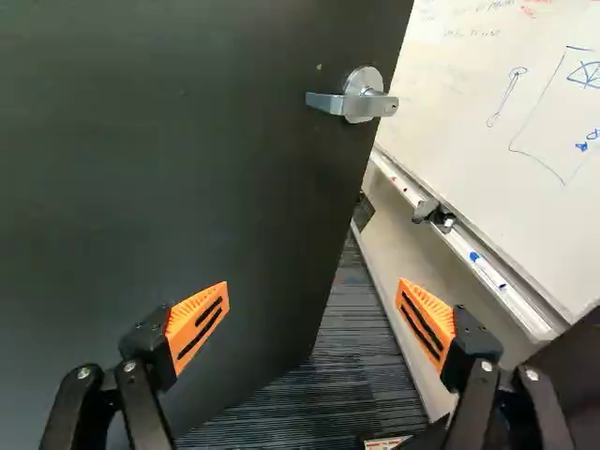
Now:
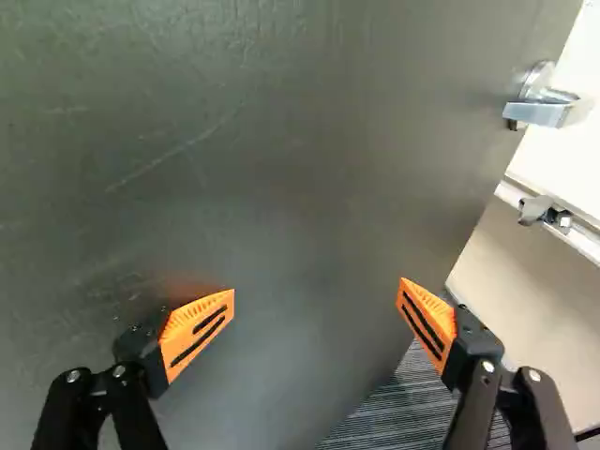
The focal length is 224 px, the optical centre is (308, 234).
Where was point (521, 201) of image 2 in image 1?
[419, 202]
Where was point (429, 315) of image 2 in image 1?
on the gripper
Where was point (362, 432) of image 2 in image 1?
[264, 403]
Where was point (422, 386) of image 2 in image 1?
[332, 367]
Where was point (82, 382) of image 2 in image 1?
on the gripper
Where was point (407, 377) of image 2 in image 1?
[319, 358]
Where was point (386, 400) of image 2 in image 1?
[297, 377]
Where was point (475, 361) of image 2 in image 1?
on the gripper
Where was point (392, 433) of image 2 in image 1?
[293, 406]
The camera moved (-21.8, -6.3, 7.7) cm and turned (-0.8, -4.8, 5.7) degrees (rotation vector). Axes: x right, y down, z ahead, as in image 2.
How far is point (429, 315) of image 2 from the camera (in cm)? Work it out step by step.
In image 1: it moves with the camera, so can't triangulate
Estimated depth ≈ 13.2 cm
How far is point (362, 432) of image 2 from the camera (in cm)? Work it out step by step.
In image 1: (264, 403)
Lens distortion: small
Corrected for the turn = (264, 403) rotated by (0.8, 4.8, -5.7) degrees = (300, 399)
Shift in x = 300 - 362 = -62 px
Pixels from centre = 300 - 308 = -8 px
Depth = (focal length * move right - pixels from centre * move ahead) / shift = (224 * (-21.8) - (-8) * 7.7) / (-62) = (-4883.2 - (-61.6)) / (-62) = -4821.6 / (-62) = 77.8 cm
